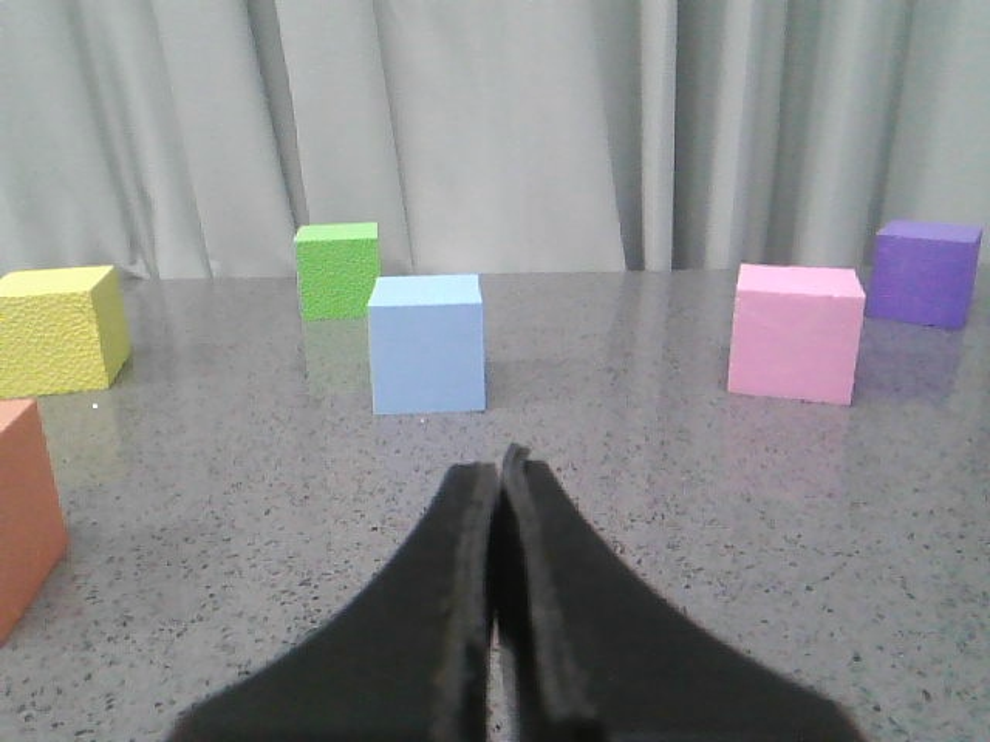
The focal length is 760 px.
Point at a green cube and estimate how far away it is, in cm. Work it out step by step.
Position in the image: (337, 266)
Edges: (336, 225), (340, 317)
Size in the image = √((340 − 336)² + (317 − 225)²) = 92 px
Actual size ≈ 7.1 cm
Distance = focal length × actual size ÷ size in the image = 760 × 7.1 ÷ 92 = 58.7 cm
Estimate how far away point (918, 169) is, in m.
0.695
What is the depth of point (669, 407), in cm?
40.8
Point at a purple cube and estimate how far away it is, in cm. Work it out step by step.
Position in the image: (922, 279)
Edges: (916, 324), (930, 223)
Size in the image = √((930 − 916)² + (324 − 223)²) = 102 px
Actual size ≈ 7.3 cm
Distance = focal length × actual size ÷ size in the image = 760 × 7.3 ÷ 102 = 54.4 cm
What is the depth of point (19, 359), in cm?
43.6
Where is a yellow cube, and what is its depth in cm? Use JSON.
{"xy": [64, 323], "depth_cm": 43.5}
